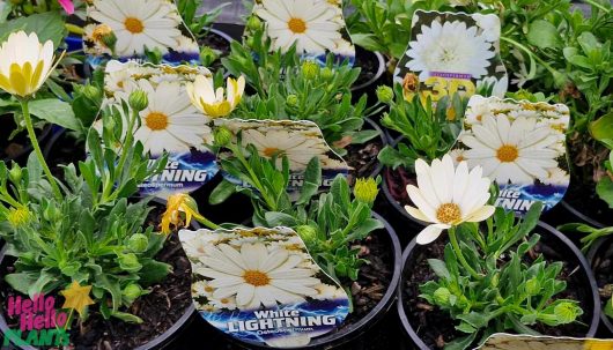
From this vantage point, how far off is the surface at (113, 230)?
Estimated at 0.807 metres.
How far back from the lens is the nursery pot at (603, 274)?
Close to 0.892 metres.
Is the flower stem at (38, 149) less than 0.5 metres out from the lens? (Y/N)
N.
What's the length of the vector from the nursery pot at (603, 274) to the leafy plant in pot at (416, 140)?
Approximately 0.182 metres.
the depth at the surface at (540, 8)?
Its depth is about 0.969 metres.
